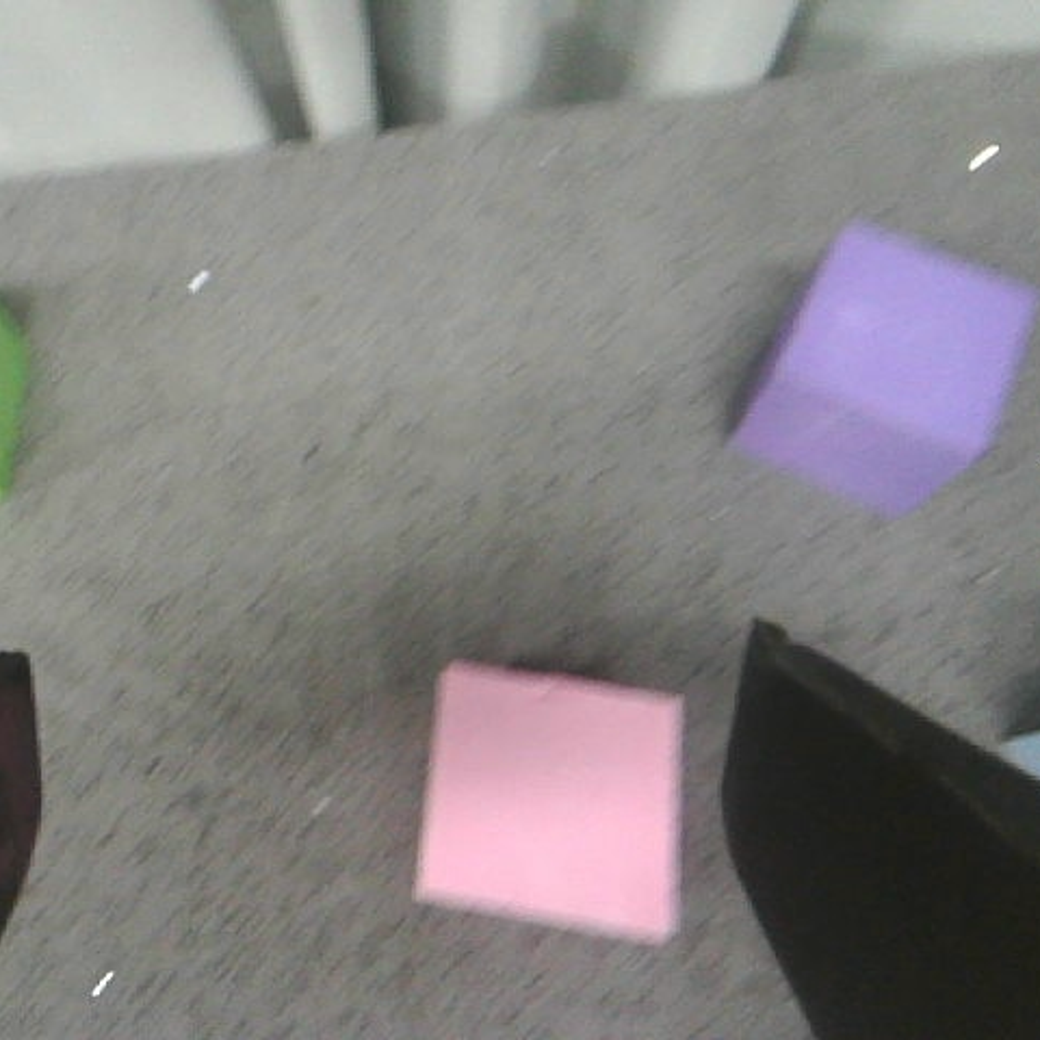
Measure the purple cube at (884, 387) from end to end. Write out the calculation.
Actual size ≈ 7.9 cm
Edges: (838, 492), (945, 255)
Size in the image = √((945 - 838)² + (492 - 255)²) = 260 px
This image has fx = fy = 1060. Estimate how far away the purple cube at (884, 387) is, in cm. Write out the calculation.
Distance from the camera = focal length × actual size / size in the image = 1060 × 7.9 / 260 = 32.2 cm
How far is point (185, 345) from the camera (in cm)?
39.1
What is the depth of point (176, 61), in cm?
38.4
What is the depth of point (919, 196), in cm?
40.2
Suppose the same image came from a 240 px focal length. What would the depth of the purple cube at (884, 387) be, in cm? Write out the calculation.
Distance from the camera = focal length × actual size / size in the image = 240 × 7.9 / 260 = 7.3 cm
